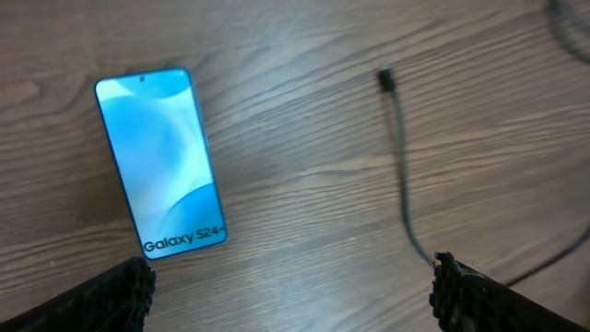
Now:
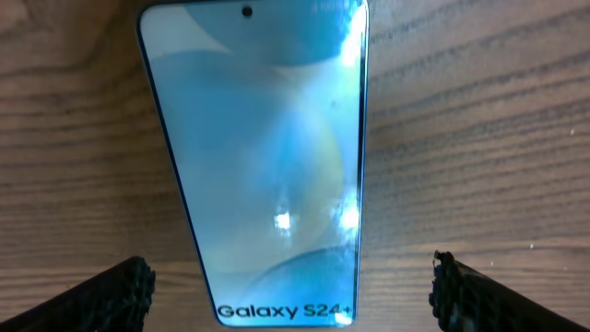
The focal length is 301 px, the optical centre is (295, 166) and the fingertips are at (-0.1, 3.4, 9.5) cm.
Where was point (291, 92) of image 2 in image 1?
[165, 109]
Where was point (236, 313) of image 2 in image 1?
[156, 246]
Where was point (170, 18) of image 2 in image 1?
[109, 84]
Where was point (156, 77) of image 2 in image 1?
[103, 112]
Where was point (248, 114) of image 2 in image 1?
[148, 119]
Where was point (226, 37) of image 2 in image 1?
[134, 90]
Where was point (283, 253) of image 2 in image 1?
[177, 195]
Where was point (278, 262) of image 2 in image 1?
[176, 201]
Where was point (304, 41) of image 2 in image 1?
[167, 87]
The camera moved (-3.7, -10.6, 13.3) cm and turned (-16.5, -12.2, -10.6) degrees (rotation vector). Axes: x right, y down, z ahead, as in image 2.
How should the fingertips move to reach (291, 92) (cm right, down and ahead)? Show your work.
Same point in image 1: (165, 109)
Lens distortion: small
With the camera's turn undone = (165, 109) rotated by (16.5, 12.2, 10.6) degrees = (247, -1)
Parallax in y = -1 - 92 = -93 px
Pixels from centre = -1 - 166 = -167 px
Depth = (focal length · move down - pixels from centre · move ahead) / parallax = (301 · (-10.6) - (-167) · 13.3) / (-93) = (-3190.6 - (-2221.1)) / (-93) = -969.5 / (-93) = 10.4 cm
Right of the camera = (x - centre x) · depth / focal length = (291 - 295) · 10.4 / 301 = -0.1 cm
Down from the camera = (y - centre y) · depth / focal length = (92 - 166) · 10.4 / 301 = -2.6 cm
Offset = (right, down, depth) - fingertips = (-0.1, -2.6, 10.4) - (-0.1, 3.4, 9.5) = (0.0, -6.0, 0.9) cm
If I closed now, would that point be between the fingertips? no
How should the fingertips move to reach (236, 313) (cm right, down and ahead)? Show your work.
Same point in image 1: (156, 246)
Lens distortion: small
With the camera's turn undone = (156, 246) rotated by (16.5, 12.2, 10.6) degrees = (227, 137)
Parallax in y = 137 - 313 = -176 px
Pixels from centre = 137 - 166 = -29 px
Depth = (focal length · move down - pixels from centre · move ahead) / parallax = (301 · (-10.6) - (-29) · 13.3) / (-176) = (-3190.6 - (-385.7)) / (-176) = -2804.9 / (-176) = 15.9 cm
Right of the camera = (x - centre x) · depth / focal length = (236 - 295) · 15.9 / 301 = -3.1 cm
Down from the camera = (y - centre y) · depth / focal length = (313 - 166) · 15.9 / 301 = 7.8 cm
Offset = (right, down, depth) - fingertips = (-3.1, 7.8, 15.9) - (-0.1, 3.4, 9.5) = (-3.0, 4.4, 6.4) cm
If I closed now, would that point be between the fingertips? no
